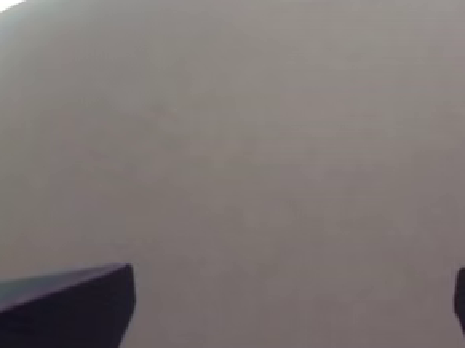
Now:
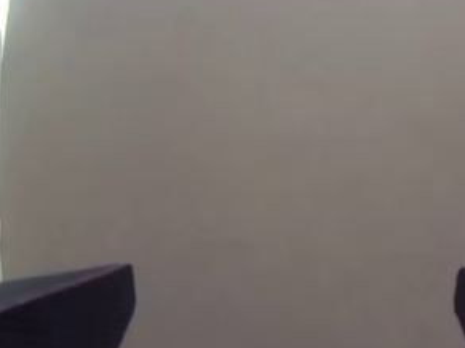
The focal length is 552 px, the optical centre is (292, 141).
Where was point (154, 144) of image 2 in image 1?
[120, 248]
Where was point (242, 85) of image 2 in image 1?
[213, 194]
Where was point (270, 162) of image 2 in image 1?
[241, 280]
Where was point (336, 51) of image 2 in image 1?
[311, 167]
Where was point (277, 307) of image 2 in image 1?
out of view
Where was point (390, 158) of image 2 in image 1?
[364, 285]
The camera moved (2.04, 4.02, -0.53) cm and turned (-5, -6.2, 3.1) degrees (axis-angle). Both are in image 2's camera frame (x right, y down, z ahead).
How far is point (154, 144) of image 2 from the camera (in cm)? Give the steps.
Match in image 1: (120, 248)
Lens distortion: too large to triangulate
Depth ≈ 34.4 cm
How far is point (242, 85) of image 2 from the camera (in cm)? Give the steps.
Match in image 1: (213, 194)
Lens distortion: small
With the camera's turn undone = (213, 194) rotated by (5, 6.2, -3.1) degrees = (275, 148)
Parallax in y = 148 − 85 = 63 px
Pixels from centre = 148 − 141 = 7 px
Depth = (focal length × move down − pixels from centre × move ahead) / parallax = (552 × 4.02 − 7 × (-0.53)) / 63 = (2219.04 − (-3.71)) / 63 = 2222.75 / 63 = 35.3 cm
